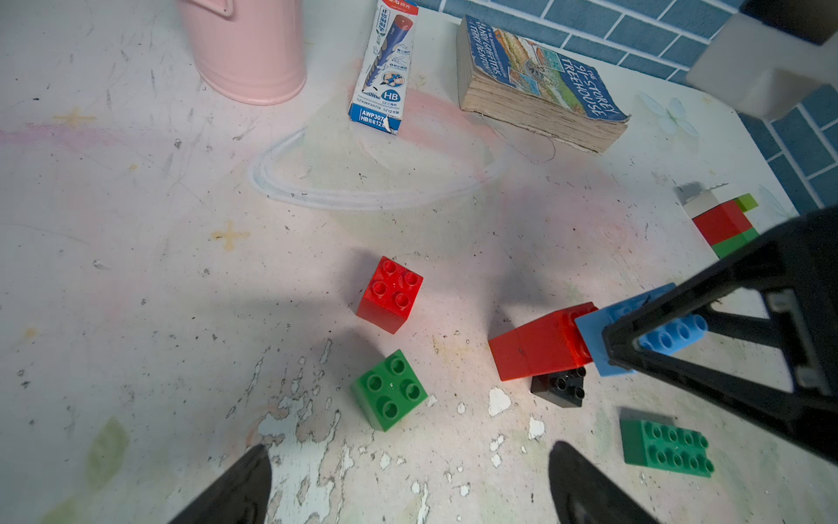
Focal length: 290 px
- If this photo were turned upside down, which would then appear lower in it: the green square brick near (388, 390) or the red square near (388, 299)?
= the red square
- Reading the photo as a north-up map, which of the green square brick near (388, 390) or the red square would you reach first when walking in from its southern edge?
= the green square brick
